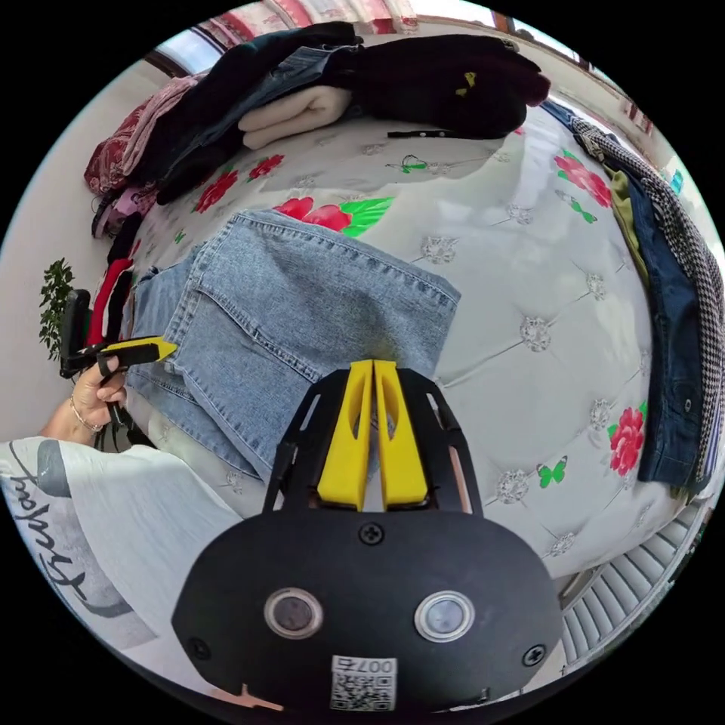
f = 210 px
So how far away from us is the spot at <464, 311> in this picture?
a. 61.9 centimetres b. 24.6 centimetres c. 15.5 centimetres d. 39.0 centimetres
c. 15.5 centimetres
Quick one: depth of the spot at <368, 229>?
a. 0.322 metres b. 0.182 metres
b. 0.182 metres
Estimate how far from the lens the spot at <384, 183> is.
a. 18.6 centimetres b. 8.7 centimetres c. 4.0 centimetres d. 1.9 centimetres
a. 18.6 centimetres
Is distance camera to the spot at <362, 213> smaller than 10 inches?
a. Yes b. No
a. Yes
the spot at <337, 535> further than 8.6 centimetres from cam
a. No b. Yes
a. No
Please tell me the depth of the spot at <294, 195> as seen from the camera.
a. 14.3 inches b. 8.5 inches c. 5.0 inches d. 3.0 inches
b. 8.5 inches
